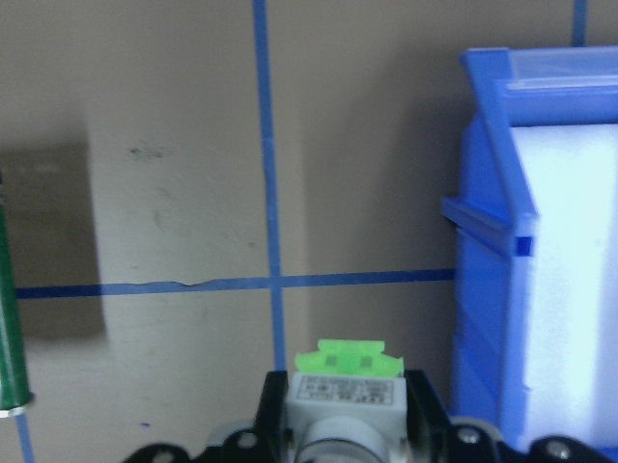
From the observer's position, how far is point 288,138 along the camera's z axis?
346 mm

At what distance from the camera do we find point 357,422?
0.130m

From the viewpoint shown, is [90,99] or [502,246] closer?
[502,246]

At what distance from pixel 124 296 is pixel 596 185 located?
0.391 metres

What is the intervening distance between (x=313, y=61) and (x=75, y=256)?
249 millimetres

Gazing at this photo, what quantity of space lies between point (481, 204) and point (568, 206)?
8.6 cm

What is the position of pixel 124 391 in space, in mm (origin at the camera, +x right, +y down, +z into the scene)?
(-168, 142, 396)

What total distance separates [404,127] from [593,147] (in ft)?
0.474

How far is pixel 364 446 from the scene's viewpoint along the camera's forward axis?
0.404ft

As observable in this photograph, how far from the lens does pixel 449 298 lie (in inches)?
14.75

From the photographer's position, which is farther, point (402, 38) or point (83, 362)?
point (83, 362)

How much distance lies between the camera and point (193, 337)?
38.3 cm

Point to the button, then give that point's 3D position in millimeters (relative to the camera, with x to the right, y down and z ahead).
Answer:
(347, 391), at (10, 49, 136)

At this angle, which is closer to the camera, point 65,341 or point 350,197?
point 350,197

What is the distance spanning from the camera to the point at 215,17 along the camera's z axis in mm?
328

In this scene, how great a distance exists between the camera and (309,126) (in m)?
0.343

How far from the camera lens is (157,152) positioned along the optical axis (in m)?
0.350

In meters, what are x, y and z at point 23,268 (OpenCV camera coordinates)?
(-0.242, 0.032, 0.373)

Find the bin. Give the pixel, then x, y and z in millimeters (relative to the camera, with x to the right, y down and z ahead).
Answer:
[503, 251], at (115, 12, 269)
